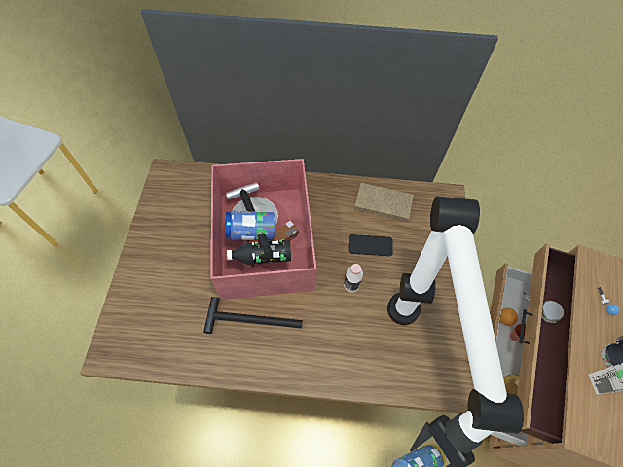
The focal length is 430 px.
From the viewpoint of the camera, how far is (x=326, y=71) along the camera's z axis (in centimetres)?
156.9

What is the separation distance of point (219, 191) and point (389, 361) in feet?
2.603

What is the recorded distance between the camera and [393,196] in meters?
1.510

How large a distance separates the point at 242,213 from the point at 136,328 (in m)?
0.478

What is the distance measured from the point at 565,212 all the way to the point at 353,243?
5.667 feet

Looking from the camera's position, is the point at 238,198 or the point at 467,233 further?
the point at 238,198

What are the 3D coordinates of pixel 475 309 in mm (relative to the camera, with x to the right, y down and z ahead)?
(326, 152, 845)

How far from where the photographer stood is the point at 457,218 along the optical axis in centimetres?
85.9

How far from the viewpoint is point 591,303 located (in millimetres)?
1583

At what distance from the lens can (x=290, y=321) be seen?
1288 mm

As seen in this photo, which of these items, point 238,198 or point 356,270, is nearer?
point 356,270

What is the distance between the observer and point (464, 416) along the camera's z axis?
0.873m

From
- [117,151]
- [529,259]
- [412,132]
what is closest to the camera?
[412,132]

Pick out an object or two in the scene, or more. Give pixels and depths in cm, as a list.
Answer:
- bottle [258, 254]: 124.0 cm
- phone [371, 245]: 143.6 cm
- jar [249, 225]: 126.6 cm

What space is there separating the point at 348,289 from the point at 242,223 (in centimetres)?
39.2

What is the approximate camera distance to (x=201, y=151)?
204.9cm

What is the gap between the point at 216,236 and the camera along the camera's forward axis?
4.360 feet

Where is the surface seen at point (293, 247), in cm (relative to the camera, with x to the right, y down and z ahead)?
(-6.1, 4.8, 143.3)
